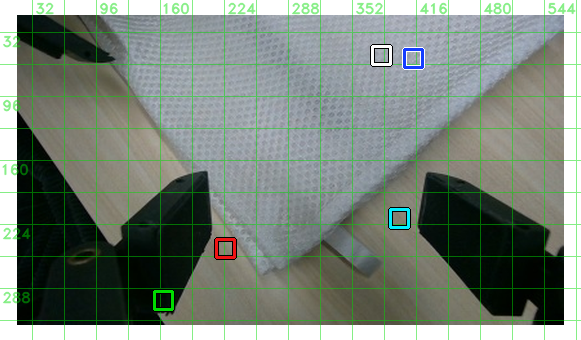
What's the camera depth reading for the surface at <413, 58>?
around 14.9 cm
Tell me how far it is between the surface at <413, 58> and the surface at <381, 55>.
around 1.7 cm
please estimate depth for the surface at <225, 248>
around 15.3 cm
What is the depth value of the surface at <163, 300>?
around 6.8 cm
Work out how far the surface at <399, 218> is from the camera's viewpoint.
around 14.2 cm
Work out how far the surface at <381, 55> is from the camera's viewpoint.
around 15.3 cm
